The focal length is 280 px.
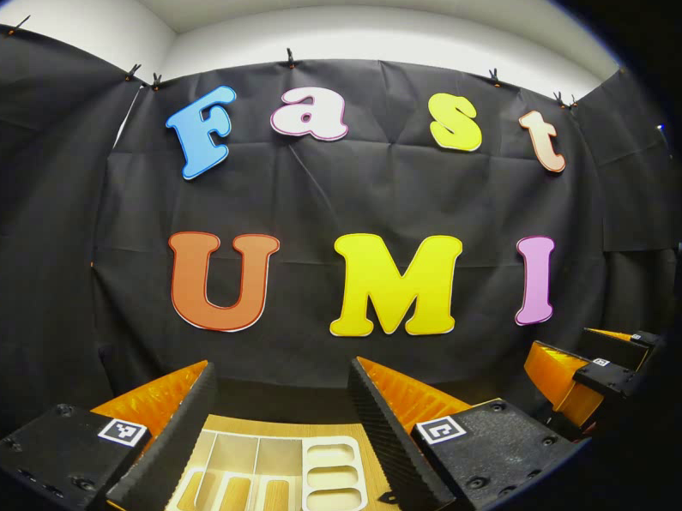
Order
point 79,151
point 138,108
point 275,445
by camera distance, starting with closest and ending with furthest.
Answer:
point 275,445, point 79,151, point 138,108

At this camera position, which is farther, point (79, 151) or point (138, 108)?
point (138, 108)

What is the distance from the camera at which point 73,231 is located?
45.2 cm

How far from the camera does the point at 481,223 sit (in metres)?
0.667

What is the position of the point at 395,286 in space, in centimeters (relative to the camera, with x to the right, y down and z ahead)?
(13.3, 8.4, 63.7)

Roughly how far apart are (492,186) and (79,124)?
121.4cm

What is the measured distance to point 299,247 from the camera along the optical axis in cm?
63.2

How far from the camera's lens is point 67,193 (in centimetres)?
42.0

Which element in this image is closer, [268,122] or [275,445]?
[275,445]

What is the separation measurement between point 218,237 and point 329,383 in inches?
19.86

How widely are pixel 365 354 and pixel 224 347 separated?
34.8 cm

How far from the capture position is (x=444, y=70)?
0.724m

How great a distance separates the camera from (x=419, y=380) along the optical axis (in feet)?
2.110

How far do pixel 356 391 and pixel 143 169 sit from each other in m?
0.805

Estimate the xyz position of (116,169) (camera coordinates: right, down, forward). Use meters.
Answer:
(-0.638, -0.289, 0.551)

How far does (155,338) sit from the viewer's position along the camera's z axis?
556mm

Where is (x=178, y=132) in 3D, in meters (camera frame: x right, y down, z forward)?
(-0.454, -0.413, 0.611)

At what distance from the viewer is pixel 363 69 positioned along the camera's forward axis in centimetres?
70.3

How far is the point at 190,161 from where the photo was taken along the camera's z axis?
2.004 ft

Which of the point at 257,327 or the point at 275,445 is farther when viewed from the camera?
the point at 257,327

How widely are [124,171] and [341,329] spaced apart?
0.777 m

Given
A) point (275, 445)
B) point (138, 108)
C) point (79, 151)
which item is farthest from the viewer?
point (138, 108)

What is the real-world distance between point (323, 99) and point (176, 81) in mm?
543
